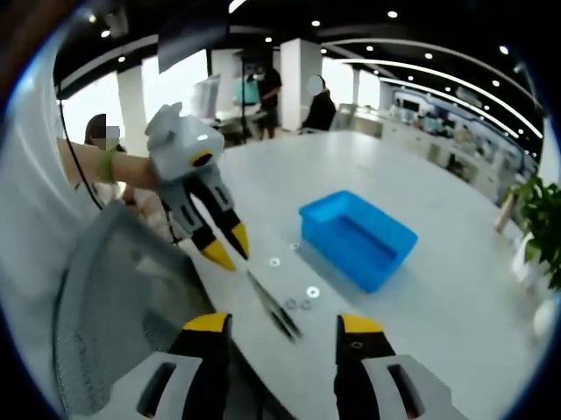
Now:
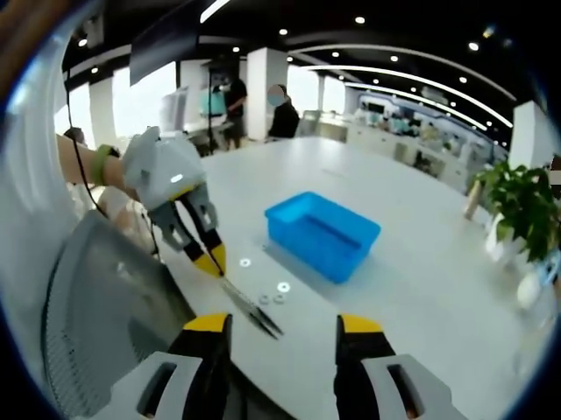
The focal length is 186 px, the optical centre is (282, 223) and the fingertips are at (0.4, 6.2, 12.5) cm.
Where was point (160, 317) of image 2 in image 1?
[182, 313]
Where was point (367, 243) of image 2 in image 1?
[403, 253]
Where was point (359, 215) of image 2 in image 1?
[397, 221]
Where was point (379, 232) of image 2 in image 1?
[415, 241]
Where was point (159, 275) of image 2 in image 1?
[182, 270]
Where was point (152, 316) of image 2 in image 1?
[173, 311]
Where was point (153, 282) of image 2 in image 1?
[177, 277]
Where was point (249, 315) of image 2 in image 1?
[272, 315]
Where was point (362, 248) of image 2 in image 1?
[397, 258]
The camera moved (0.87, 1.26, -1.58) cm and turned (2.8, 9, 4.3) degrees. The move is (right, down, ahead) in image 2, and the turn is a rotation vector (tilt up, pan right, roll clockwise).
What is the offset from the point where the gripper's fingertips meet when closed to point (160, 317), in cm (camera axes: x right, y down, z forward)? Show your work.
Same point in image 1: (182, 313)
Lens distortion: too large to triangulate
Estimated depth ≈ 18.4 cm
Right of the camera ≈ -16.1 cm
Down from the camera ≈ 12.4 cm
Offset = (right, down, depth) - fingertips = (-16.1, 12.4, 18.4) - (0.4, 6.2, 12.5) = (-16.5, 6.2, 5.9) cm
Would the fingertips close on that exact spot? no
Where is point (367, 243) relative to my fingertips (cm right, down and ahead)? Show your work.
Same point in image 1: (403, 253)
Lens distortion: too large to triangulate
Estimated depth ≈ 25.4 cm
Right of the camera ≈ 12.6 cm
Down from the camera ≈ 3.0 cm
Offset = (right, down, depth) - fingertips = (12.6, 3.0, 25.4) - (0.4, 6.2, 12.5) = (12.2, -3.2, 12.9) cm
Would the fingertips close on that exact spot? no
